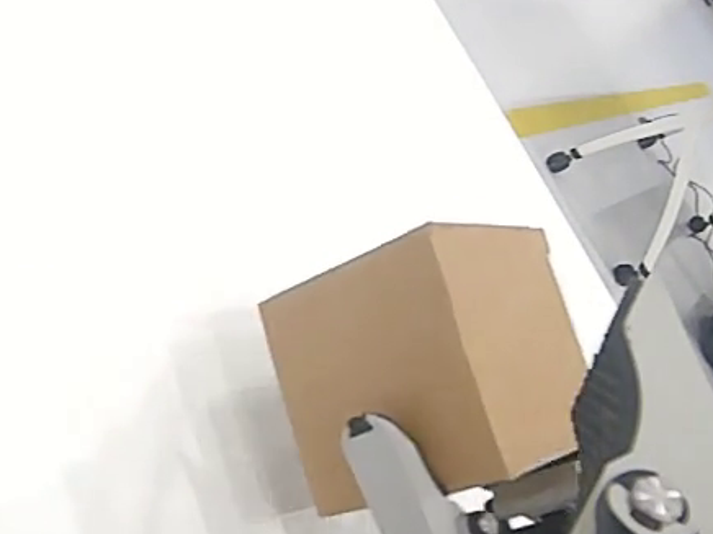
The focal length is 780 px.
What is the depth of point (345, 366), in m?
0.26
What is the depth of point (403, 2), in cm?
64.3
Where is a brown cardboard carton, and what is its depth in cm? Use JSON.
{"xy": [445, 332], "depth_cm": 23.8}
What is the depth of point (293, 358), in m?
0.28
